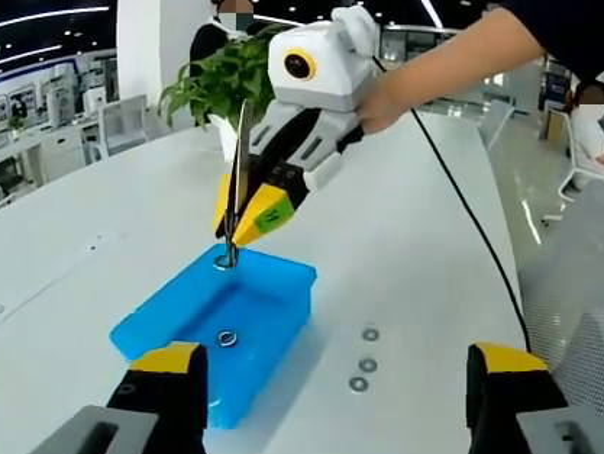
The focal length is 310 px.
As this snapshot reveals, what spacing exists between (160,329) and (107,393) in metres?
0.09

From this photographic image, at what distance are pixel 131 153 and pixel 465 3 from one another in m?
5.54

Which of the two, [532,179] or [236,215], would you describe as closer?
[236,215]

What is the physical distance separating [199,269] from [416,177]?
20.07 inches

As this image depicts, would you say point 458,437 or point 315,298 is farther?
point 315,298

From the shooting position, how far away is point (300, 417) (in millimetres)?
204

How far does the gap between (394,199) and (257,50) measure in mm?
466

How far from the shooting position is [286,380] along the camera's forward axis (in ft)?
0.77

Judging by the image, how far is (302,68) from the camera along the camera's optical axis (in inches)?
8.04

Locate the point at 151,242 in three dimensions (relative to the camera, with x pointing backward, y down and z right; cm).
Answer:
(-43.1, 2.6, -23.2)

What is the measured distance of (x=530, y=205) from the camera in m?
2.16

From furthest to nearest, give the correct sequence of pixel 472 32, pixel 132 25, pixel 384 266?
1. pixel 132 25
2. pixel 384 266
3. pixel 472 32

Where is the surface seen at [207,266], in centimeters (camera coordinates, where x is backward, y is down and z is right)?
(-31.2, 4.2, -10.0)

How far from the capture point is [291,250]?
0.41 meters

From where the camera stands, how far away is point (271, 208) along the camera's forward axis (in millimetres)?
204

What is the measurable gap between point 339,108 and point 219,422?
250 mm

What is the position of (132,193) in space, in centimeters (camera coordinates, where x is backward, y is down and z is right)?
(-61.2, -6.9, -38.3)

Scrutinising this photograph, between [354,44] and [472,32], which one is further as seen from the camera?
[472,32]

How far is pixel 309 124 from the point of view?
0.26 metres

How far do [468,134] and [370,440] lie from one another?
4.035 ft

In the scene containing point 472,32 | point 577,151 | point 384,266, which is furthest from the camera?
point 577,151

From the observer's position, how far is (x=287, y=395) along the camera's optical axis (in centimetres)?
22.2

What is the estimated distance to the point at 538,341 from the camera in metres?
0.24
